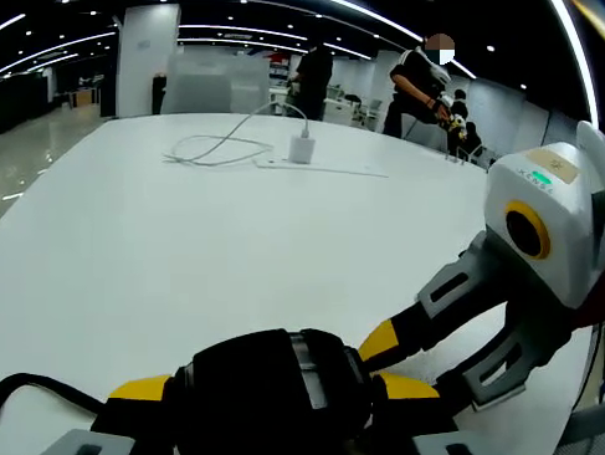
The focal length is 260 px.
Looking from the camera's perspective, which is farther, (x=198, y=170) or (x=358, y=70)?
(x=358, y=70)

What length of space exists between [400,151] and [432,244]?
2.271 ft

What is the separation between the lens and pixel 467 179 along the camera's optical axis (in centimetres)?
91.6

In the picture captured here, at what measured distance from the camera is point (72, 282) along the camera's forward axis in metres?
0.165

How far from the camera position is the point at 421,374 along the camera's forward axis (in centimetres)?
17.0

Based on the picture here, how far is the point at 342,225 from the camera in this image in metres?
0.336

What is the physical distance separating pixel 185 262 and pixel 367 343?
17.0 cm

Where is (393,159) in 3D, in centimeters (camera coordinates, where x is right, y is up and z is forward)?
(27.8, 21.2, 75.8)

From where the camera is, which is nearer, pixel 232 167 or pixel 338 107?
pixel 232 167

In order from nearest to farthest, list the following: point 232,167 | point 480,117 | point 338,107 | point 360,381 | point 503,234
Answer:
point 360,381 → point 503,234 → point 232,167 → point 338,107 → point 480,117

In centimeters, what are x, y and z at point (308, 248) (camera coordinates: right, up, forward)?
(0.7, -2.2, 27.9)

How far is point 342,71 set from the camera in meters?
5.759

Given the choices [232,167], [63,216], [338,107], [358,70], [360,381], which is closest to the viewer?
[360,381]

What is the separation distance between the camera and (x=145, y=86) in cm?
370.8

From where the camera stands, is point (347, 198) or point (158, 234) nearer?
point (158, 234)

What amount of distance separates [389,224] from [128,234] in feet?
1.111

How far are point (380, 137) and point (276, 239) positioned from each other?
3.278 feet

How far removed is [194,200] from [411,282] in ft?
0.916

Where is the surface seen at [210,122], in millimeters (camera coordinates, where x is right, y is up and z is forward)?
(-277, 333, 739)

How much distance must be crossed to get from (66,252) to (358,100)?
18.338ft

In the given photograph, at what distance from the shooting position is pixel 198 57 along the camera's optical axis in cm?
85.5

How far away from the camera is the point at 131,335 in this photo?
147 millimetres

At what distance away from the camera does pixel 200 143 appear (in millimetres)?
533
